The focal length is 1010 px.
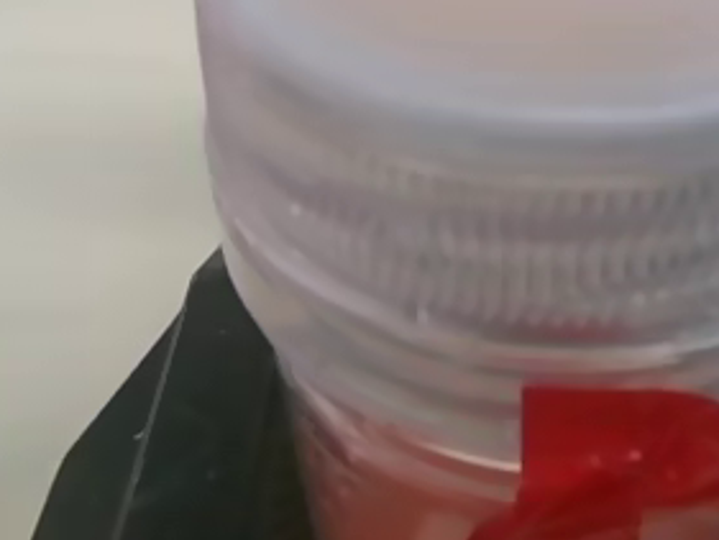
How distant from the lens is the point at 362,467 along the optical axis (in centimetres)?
6.2

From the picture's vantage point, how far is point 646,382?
0.055m

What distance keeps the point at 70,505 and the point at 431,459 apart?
0.84 inches

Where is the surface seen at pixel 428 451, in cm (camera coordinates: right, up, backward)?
(0.4, -1.0, -5.9)

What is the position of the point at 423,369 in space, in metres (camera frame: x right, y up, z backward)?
(0.003, -0.005, -0.056)

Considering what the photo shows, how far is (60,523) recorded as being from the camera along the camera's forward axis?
6.1 cm

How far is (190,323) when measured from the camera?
6.8cm

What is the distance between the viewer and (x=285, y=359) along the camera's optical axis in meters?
0.063

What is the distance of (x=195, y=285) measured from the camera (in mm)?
71

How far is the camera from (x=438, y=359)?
0.182 feet

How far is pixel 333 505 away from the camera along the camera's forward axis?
67mm

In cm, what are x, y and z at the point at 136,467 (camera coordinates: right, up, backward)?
(-1.3, -1.1, -6.1)

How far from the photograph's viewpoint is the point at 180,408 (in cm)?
6.3
